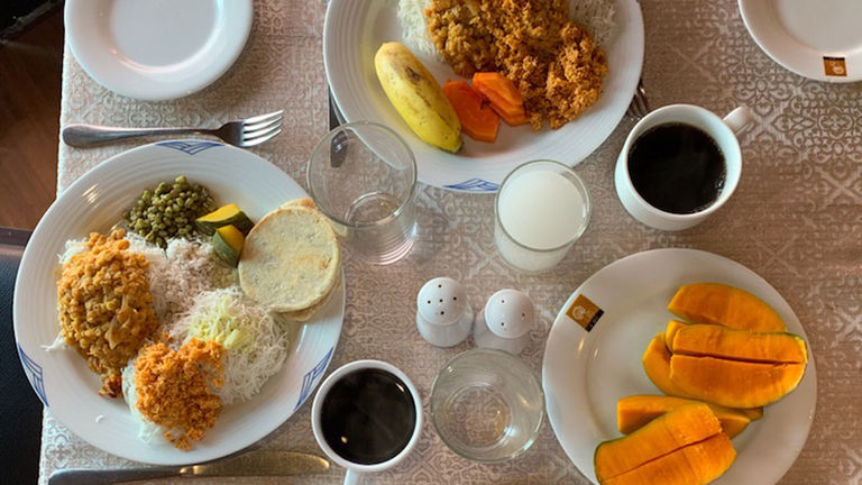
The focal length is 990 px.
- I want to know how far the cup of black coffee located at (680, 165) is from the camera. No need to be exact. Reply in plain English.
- The camera is 75 centimetres from the cup of black coffee located at (680, 165).
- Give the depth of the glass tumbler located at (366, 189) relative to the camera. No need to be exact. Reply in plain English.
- About 78 centimetres from the camera.
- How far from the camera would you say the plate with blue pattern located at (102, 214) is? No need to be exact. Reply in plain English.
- Looks like 78 centimetres.
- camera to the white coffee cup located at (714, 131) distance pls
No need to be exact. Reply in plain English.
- Roughly 75 centimetres from the viewpoint.
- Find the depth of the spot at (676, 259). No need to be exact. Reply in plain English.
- 75 centimetres.
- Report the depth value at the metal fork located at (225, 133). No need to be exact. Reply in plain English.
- Maybe 80 centimetres.
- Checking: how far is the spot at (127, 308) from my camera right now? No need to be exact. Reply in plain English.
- That's 73 centimetres.
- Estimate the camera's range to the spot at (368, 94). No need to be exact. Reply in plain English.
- About 79 centimetres.
